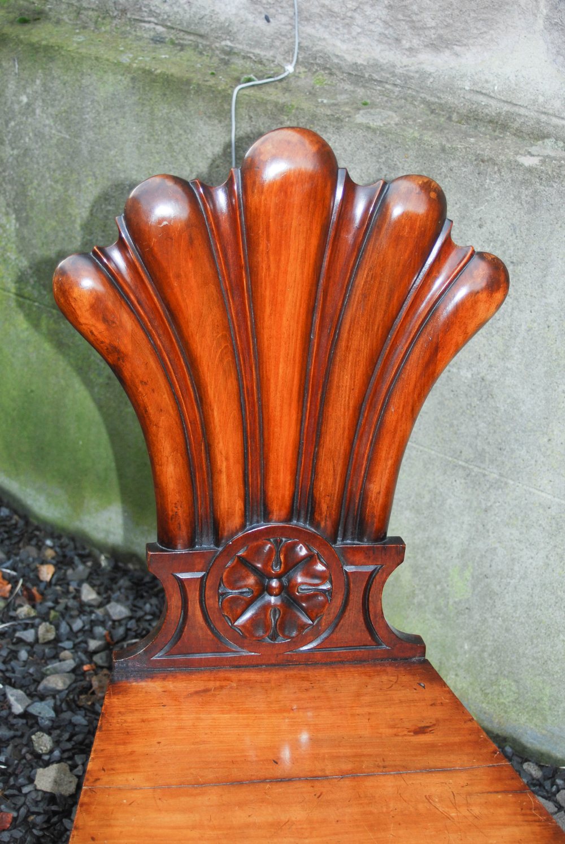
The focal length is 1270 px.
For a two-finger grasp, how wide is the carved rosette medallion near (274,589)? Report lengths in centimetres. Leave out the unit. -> 13.0
